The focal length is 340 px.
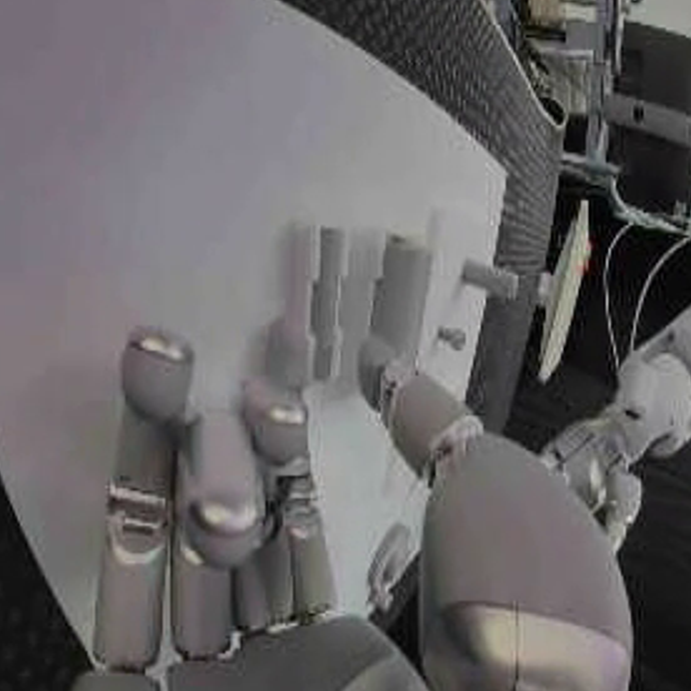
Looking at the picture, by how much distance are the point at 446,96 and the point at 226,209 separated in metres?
0.175

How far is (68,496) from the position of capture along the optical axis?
0.080 meters

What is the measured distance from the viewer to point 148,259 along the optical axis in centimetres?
9.2

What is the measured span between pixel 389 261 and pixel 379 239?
0.102ft

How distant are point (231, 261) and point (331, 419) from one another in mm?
95

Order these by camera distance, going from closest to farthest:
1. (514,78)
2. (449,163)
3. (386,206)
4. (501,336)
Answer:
(386,206)
(449,163)
(514,78)
(501,336)

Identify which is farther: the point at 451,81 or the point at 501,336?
the point at 501,336

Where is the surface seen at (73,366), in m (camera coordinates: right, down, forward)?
(-0.079, 0.001, 0.078)

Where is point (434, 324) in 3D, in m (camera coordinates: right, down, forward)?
(0.064, -0.013, 0.239)

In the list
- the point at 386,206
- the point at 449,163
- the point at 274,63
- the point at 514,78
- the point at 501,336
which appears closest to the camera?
the point at 274,63

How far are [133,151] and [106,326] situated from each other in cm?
4.2

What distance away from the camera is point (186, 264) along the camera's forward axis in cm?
10.2

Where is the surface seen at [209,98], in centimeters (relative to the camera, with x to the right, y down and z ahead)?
(-4.3, -6.5, 9.4)

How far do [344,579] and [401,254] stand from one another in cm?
21.3

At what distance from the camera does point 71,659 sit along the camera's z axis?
8.2 cm

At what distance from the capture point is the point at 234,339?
4.84 inches

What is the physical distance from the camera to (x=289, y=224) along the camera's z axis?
0.131m

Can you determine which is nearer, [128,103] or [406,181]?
[128,103]

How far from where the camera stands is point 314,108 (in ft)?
0.417

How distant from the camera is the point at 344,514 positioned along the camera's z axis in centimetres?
22.2

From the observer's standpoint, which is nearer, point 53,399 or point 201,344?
point 53,399

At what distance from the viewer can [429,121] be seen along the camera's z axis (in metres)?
0.190

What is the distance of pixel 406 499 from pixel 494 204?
247 millimetres
